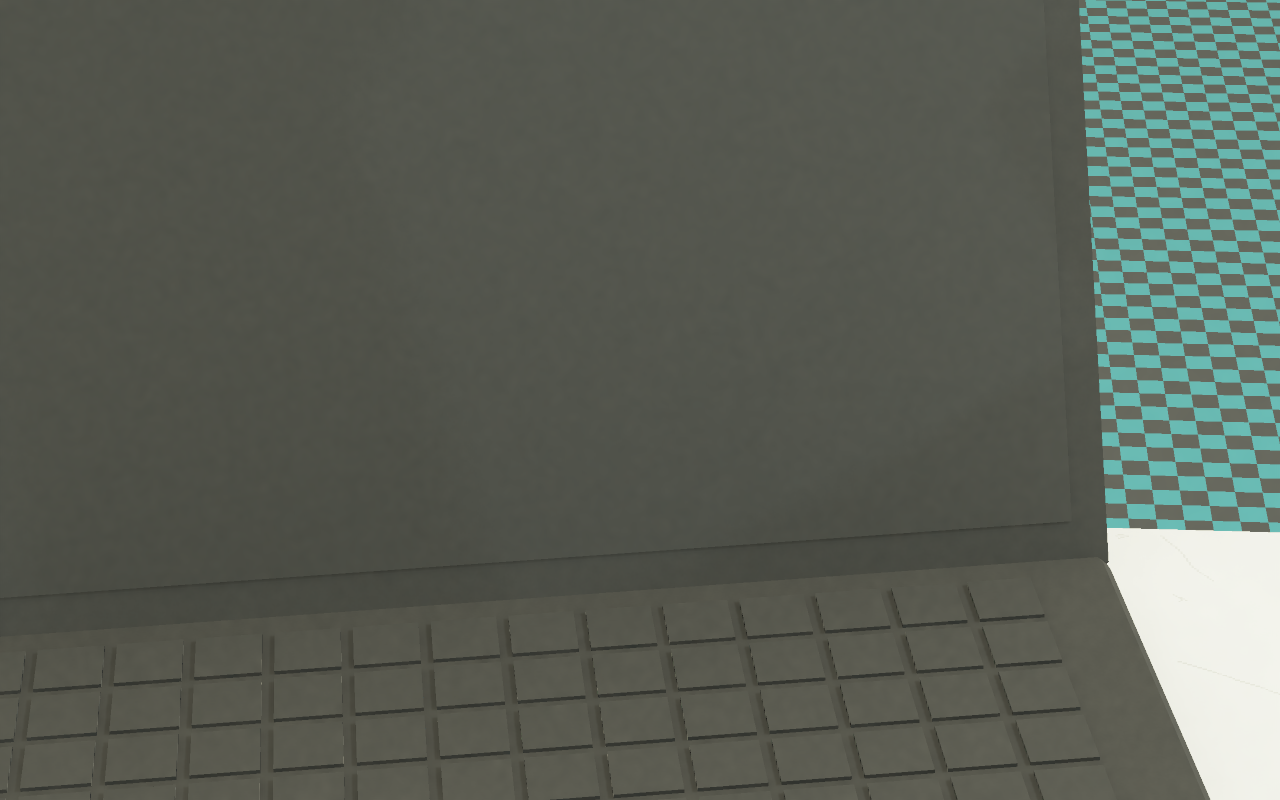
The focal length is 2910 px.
farther one between the spot at (1096, 94) and the spot at (26, 325) - the spot at (1096, 94)
distance the spot at (451, 725) to the spot at (26, 325) - 14.4 cm
viewer distance to the spot at (622, 602) - 71.9 cm
sensor-to-spot at (764, 138) distance - 71.9 cm
